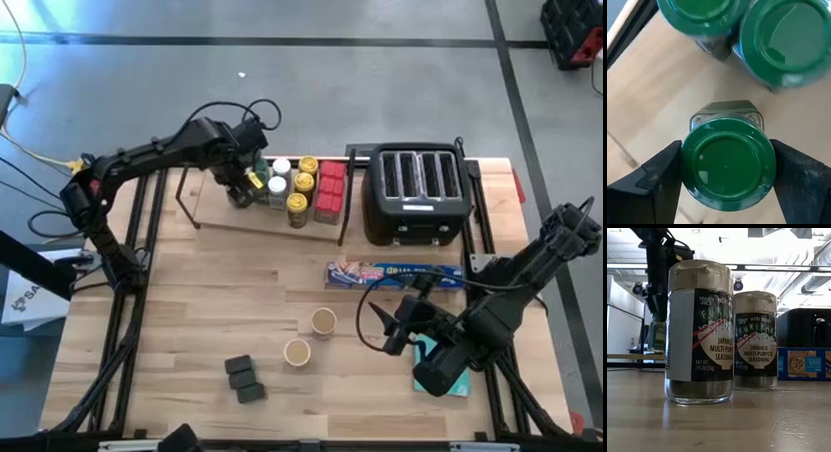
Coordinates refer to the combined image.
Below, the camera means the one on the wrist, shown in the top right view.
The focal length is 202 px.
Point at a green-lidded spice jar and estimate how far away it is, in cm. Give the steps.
Pixel: (726, 127)
Edges: (682, 155), (775, 155)
Span in the image = 775 - 682 = 93 px
Real span: about 4.0 cm
Depth = focal length * real span / span in the image = 202 * 4.0 / 93 = 8.7 cm
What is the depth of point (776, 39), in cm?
8.3
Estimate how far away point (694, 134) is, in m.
0.087
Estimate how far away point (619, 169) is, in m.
0.288
